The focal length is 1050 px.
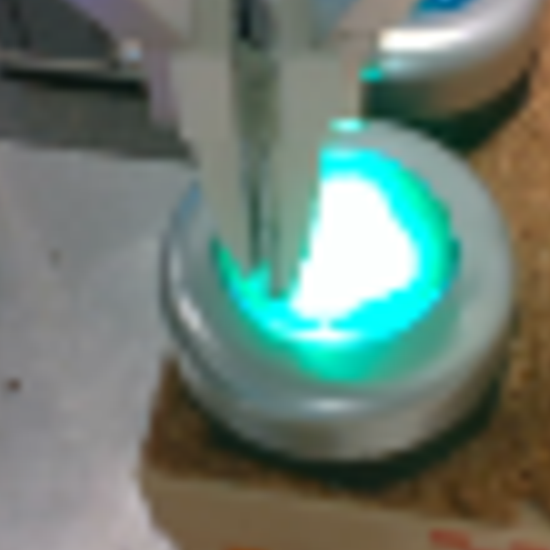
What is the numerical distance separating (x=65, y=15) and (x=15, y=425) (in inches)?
43.97

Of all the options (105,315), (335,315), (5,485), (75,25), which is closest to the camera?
(335,315)

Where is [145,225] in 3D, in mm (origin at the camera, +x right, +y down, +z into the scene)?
(-91, -35, 737)

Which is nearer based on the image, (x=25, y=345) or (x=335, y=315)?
(x=335, y=315)

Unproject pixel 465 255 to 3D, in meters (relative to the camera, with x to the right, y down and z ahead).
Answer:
(0.035, -0.004, 0.191)

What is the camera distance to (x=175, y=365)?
0.221 m

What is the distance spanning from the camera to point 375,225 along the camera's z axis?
7.45 inches

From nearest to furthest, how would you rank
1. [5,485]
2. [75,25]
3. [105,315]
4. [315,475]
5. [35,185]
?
[315,475], [5,485], [105,315], [35,185], [75,25]

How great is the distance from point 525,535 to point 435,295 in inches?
2.06

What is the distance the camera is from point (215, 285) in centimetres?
19.2

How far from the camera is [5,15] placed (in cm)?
167.2

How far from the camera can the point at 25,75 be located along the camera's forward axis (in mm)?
1779

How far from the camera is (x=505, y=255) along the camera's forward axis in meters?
0.193

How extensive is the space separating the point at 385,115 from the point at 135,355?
480 mm

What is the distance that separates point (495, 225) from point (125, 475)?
1.600 ft

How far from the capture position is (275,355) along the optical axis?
0.184 meters

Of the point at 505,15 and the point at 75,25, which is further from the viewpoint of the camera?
the point at 75,25

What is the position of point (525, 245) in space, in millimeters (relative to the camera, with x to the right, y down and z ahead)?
(55, -7, 231)

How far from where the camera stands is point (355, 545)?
223 mm

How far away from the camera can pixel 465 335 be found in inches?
7.29

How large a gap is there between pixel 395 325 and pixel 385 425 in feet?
0.059

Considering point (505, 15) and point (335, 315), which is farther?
point (505, 15)

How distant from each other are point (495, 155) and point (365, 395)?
86mm
